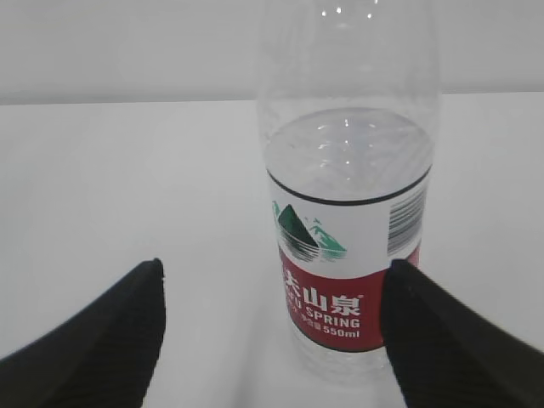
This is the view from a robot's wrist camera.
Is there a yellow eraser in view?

no

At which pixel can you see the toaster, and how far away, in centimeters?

There isn't a toaster in this view.

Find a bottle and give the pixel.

<348, 221>

